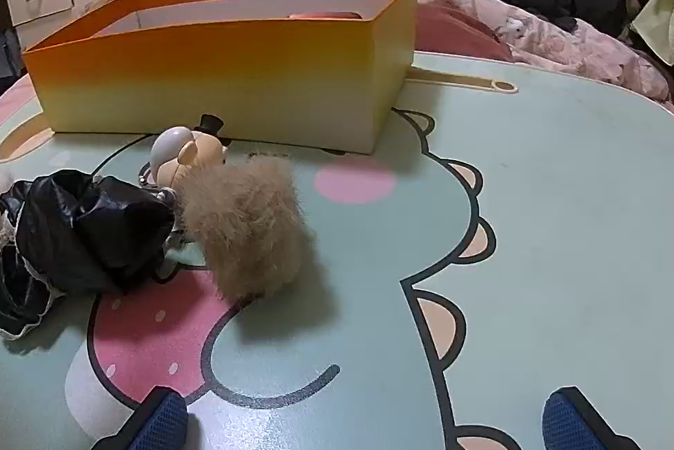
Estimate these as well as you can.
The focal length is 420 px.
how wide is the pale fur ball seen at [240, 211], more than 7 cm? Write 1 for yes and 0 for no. 0
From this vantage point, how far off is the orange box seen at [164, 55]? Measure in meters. About 0.169 m
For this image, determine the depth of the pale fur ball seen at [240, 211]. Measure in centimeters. About 11.7 cm
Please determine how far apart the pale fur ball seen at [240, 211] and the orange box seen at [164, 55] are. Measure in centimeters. About 11.8 cm
